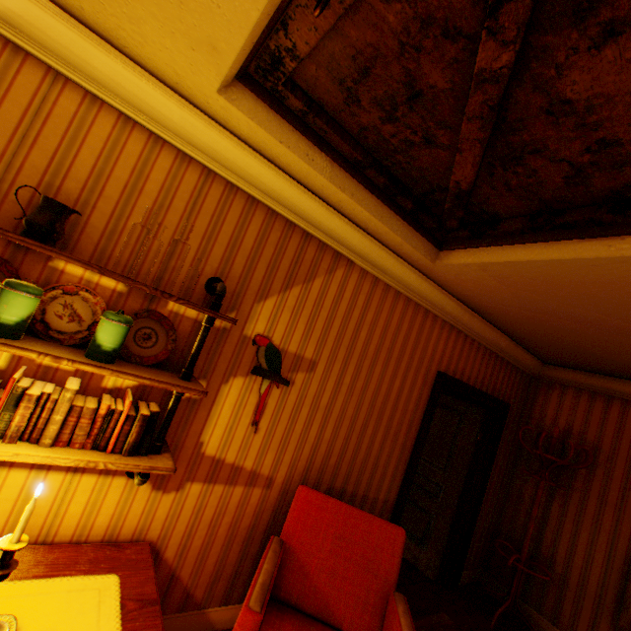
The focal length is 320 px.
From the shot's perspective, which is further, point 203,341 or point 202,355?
point 202,355

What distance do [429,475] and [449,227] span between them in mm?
3607

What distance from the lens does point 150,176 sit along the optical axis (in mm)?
1817

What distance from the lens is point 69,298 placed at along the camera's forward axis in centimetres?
166

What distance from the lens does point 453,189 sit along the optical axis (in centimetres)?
199

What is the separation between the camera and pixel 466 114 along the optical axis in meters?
1.46

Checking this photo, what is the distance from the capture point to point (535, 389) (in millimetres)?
4688

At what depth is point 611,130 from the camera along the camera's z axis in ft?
4.36

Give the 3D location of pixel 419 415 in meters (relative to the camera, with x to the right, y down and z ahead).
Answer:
(1.11, 1.07, 3.37)

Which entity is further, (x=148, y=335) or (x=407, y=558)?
(x=407, y=558)

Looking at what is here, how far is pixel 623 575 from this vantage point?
135 inches

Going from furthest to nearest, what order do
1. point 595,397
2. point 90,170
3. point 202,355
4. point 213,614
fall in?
1. point 595,397
2. point 213,614
3. point 202,355
4. point 90,170

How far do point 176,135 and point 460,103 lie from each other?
1.52 m

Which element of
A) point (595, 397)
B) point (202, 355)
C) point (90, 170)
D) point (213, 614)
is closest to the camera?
point (90, 170)

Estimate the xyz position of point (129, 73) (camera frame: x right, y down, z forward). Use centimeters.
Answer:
(-96, -125, 163)

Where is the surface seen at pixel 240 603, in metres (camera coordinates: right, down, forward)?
(-0.58, 2.20, 2.41)

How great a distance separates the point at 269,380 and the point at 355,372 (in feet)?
2.77

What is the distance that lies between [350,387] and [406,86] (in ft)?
7.13

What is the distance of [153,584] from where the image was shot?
5.57ft

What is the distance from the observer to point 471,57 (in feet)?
4.11

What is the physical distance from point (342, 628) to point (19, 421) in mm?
2213

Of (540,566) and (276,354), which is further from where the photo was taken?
(540,566)

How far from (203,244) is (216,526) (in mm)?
1974
